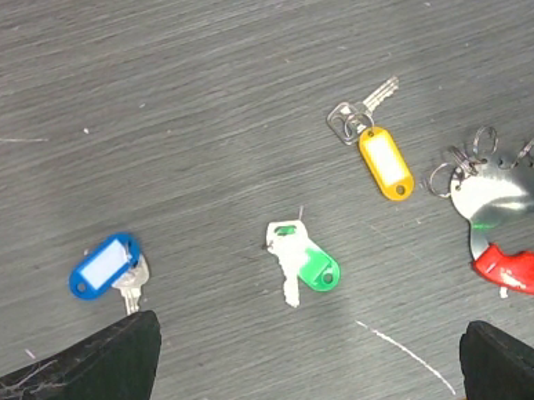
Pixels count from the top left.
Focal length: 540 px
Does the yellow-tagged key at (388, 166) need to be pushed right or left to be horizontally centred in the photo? Left
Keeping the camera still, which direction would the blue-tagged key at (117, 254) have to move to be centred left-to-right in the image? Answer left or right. Right
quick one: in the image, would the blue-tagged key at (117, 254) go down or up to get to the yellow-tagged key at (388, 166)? Up
